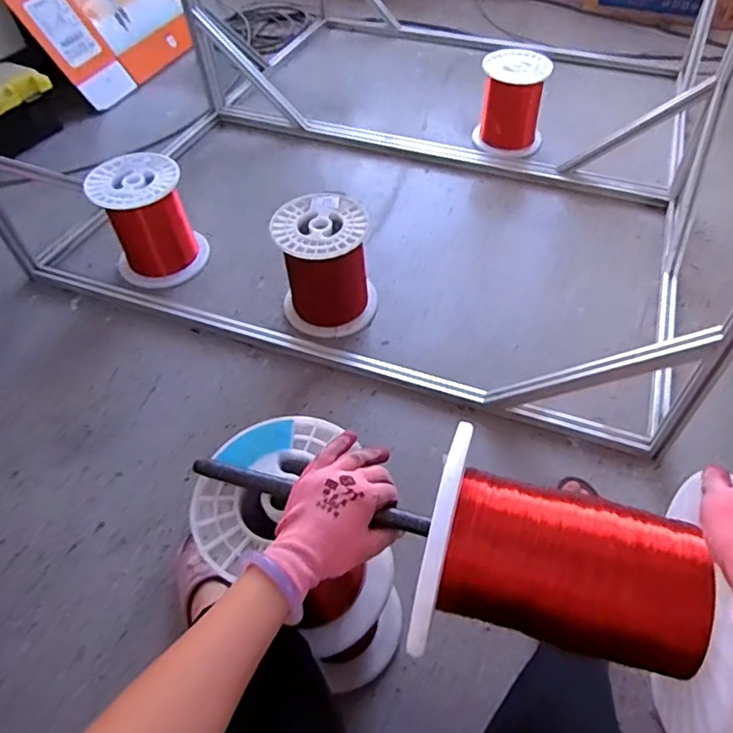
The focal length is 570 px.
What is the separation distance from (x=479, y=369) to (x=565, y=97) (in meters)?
1.185

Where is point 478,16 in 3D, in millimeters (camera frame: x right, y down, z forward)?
(458, -1428, 2200)

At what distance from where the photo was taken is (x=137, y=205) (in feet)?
4.003

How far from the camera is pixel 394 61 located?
1.940 metres

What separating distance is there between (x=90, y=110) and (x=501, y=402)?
161.5cm

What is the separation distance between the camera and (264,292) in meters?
1.344

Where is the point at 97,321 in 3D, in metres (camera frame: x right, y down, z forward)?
(-0.596, -0.105, 1.311)

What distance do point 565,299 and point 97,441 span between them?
102.7cm

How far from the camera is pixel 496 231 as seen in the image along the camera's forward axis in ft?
4.721

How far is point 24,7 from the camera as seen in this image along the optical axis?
63.84 inches

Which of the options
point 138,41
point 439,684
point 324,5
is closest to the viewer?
point 439,684

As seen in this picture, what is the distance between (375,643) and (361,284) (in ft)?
2.224

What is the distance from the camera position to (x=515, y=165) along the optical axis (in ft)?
5.256

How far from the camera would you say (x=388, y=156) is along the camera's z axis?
5.412 feet

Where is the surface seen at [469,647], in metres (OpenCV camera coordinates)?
(0.157, 0.419, 0.867)

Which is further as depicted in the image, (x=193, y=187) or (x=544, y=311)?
(x=193, y=187)

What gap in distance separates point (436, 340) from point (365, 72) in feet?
3.864

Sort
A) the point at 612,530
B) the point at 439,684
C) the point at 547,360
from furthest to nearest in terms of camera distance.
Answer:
1. the point at 547,360
2. the point at 439,684
3. the point at 612,530

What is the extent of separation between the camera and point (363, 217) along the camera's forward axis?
1.131 metres

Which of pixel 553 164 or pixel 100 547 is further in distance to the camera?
pixel 553 164

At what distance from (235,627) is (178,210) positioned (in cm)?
106.7

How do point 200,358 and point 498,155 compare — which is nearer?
point 200,358

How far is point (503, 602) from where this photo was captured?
453mm
